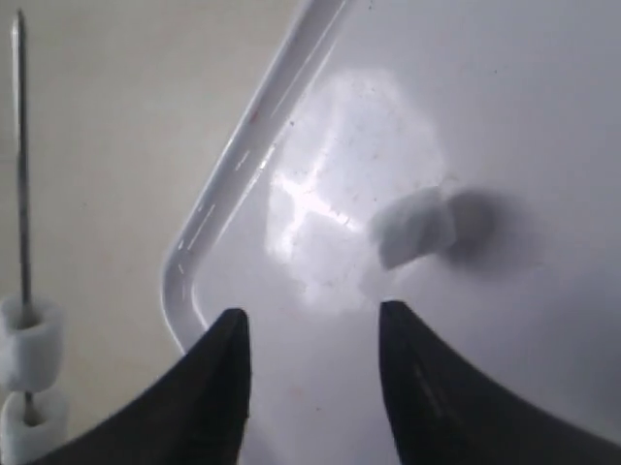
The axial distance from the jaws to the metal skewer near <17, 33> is 36 centimetres.
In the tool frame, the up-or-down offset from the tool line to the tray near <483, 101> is 5 centimetres up.
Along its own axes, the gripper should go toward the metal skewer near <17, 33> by 25 centimetres left and 7 centimetres up.
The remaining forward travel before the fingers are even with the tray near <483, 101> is 6 centimetres.
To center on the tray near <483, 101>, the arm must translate right.
